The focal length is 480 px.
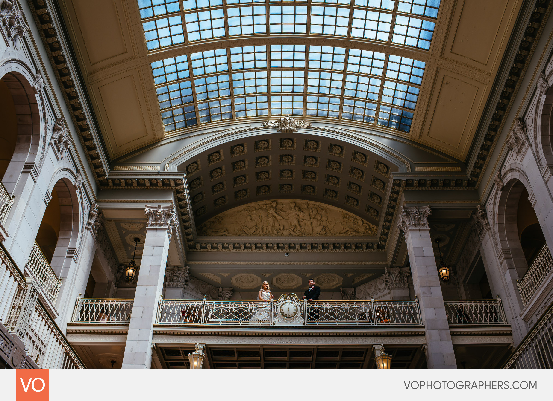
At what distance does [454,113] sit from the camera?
18.6 m

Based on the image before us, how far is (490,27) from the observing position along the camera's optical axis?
51.3 feet

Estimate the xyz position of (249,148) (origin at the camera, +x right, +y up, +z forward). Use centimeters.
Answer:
(-122, 231, 2166)

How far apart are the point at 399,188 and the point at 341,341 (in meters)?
6.67

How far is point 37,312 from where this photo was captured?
37.0ft

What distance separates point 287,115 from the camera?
2155 centimetres

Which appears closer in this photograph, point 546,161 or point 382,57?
point 546,161

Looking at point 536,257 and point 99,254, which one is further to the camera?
point 99,254

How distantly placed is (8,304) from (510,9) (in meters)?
15.9

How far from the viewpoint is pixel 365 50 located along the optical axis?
19.2 m

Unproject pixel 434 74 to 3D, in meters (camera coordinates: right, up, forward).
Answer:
(6.00, 4.81, 18.44)

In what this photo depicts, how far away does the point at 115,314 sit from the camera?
17.0 metres

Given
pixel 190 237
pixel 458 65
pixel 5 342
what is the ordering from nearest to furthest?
pixel 5 342 < pixel 458 65 < pixel 190 237

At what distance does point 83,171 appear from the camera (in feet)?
57.1

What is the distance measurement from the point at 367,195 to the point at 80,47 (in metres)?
13.2

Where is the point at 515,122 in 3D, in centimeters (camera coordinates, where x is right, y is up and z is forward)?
(758, 246, 1536)

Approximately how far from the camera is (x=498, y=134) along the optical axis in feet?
55.4

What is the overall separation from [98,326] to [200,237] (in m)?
7.37

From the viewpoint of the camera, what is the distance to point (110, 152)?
62.3 ft

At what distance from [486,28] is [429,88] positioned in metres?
3.44

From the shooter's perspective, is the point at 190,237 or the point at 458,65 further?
the point at 190,237

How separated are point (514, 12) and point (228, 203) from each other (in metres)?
14.4

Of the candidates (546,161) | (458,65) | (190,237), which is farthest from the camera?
(190,237)
